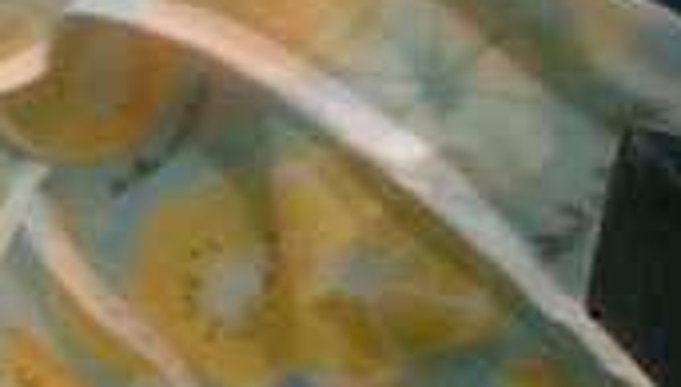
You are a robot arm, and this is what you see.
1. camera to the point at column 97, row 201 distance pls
about 187mm
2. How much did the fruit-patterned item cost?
Can't tell from the photo.
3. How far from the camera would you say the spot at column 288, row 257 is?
about 161mm
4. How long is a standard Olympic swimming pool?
A standard Olympic swimming pool is 50 metres long.
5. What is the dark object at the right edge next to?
It is next to a teal item printed with yellow fruit slices.
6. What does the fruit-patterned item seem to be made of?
It seems to be made of thin fabric or a similar flexible sheet.
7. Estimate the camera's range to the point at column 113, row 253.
about 184mm
